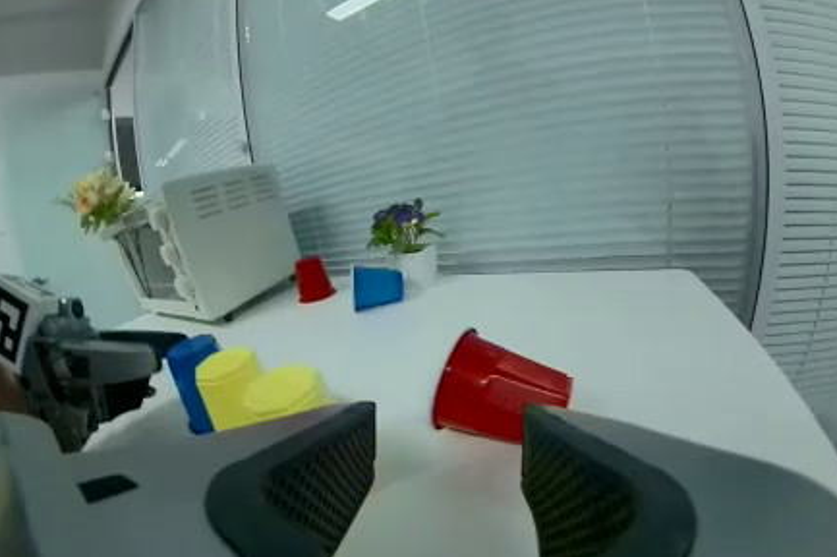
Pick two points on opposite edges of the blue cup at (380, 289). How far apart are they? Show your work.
Physical span ≈ 7.2 cm
Edges: (354, 289), (403, 289)
Apparent span = 403 − 354 = 49 px
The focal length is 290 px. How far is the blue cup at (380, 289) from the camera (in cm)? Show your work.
Depth = focal length × physical span ÷ apparent span = 290 × 7.2 ÷ 49 = 42.6 cm
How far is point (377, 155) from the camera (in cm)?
56.3
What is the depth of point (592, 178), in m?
0.428
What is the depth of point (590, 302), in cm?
35.3
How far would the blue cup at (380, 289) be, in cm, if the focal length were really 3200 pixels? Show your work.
Depth = focal length × physical span ÷ apparent span = 3200 × 7.2 ÷ 49 = 470.2 cm
